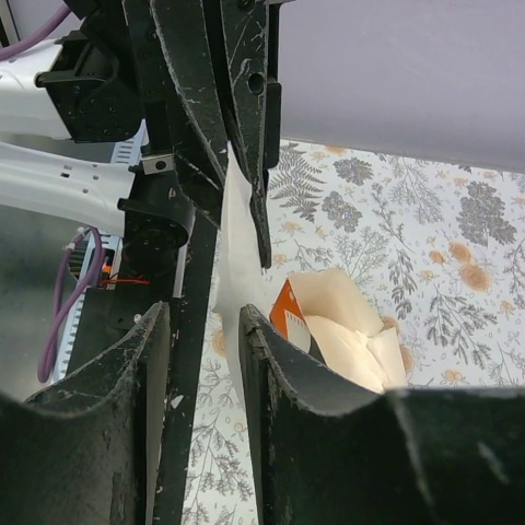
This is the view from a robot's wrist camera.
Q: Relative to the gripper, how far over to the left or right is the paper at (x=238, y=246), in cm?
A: right by 1.5cm
